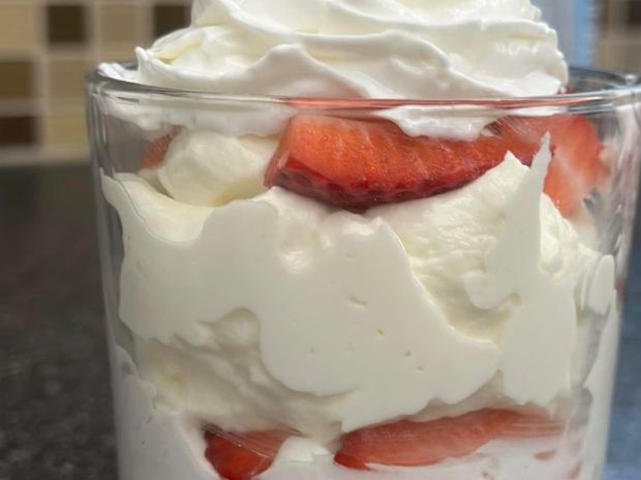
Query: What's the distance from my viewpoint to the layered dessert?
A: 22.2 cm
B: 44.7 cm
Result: A: 22.2 cm
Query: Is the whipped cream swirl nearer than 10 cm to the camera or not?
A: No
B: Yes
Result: A: No
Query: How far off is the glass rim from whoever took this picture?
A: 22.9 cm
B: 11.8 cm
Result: A: 22.9 cm
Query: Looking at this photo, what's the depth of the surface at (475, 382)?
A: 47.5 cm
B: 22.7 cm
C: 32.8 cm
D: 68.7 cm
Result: B: 22.7 cm
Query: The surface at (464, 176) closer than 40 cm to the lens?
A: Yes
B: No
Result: A: Yes
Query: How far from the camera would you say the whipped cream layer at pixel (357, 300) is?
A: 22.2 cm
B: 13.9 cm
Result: A: 22.2 cm
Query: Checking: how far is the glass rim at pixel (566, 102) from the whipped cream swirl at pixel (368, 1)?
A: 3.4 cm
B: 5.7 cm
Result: A: 3.4 cm
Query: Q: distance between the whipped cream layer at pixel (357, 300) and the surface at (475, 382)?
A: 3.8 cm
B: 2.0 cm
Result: B: 2.0 cm
